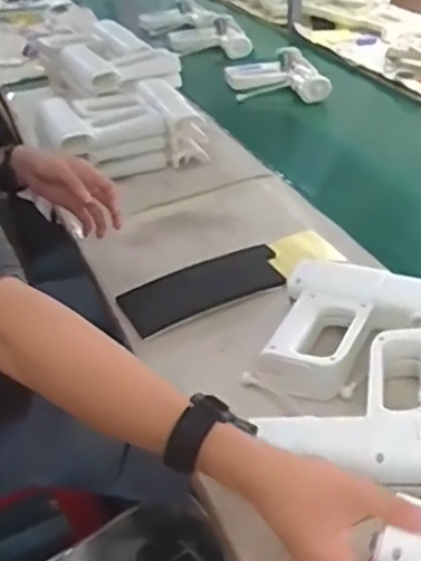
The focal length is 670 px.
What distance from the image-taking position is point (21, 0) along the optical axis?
8.187ft

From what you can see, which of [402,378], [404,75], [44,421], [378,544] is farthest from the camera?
[404,75]

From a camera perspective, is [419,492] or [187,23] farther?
[187,23]

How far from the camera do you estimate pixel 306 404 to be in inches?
27.84

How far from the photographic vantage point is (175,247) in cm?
98.4

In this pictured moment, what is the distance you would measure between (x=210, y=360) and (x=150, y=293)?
130 mm

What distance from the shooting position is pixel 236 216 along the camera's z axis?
3.358 ft

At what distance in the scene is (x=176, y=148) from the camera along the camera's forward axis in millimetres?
1150

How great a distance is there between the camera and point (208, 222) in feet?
3.31

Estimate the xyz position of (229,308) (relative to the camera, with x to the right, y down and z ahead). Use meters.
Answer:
(0.025, 0.036, 0.837)

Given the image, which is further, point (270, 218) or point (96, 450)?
point (270, 218)

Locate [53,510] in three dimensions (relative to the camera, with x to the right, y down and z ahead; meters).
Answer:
(-0.346, 0.510, 1.472)

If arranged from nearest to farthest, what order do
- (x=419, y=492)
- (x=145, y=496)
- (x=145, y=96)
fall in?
1. (x=419, y=492)
2. (x=145, y=496)
3. (x=145, y=96)

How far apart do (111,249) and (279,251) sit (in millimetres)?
235

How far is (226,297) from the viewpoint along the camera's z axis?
0.85 metres

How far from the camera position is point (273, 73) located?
4.948 ft

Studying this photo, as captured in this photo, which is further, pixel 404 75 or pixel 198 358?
pixel 404 75

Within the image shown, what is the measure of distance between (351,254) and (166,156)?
367 millimetres

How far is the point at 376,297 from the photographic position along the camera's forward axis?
0.74 meters

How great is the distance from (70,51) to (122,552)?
3.263 feet

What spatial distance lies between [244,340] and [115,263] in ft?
0.79

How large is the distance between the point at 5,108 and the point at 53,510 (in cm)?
92.1

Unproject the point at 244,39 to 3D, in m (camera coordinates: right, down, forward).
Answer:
(0.087, -0.592, 1.714)
